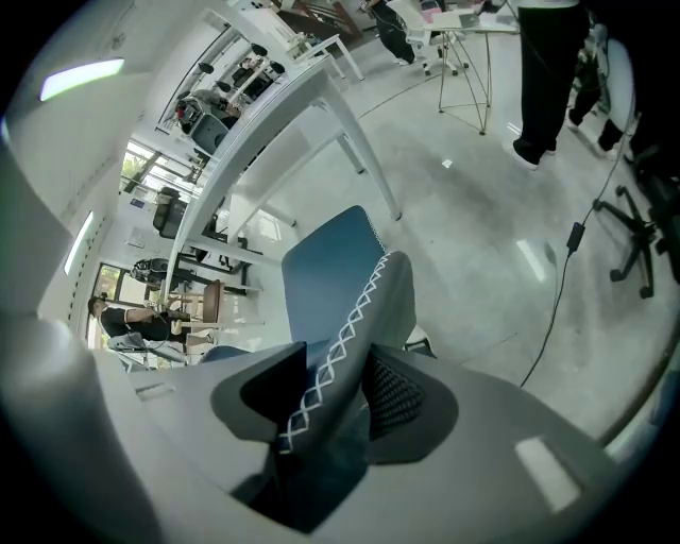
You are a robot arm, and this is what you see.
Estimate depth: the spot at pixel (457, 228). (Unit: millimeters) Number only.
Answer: 690
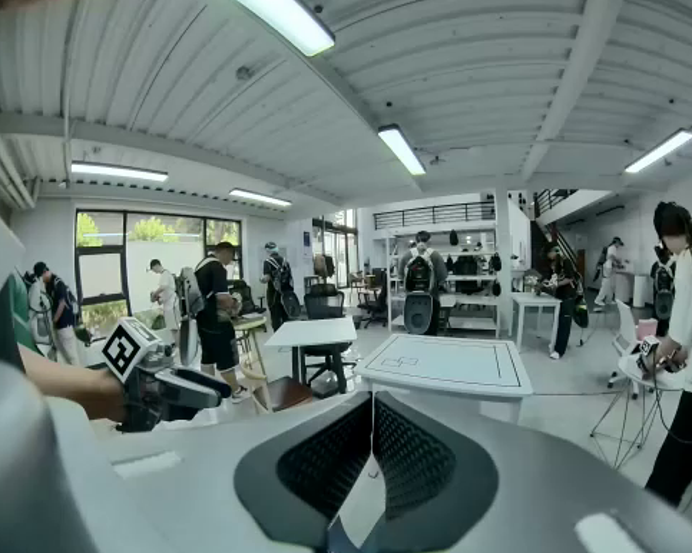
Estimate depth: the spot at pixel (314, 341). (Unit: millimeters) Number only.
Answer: 1590
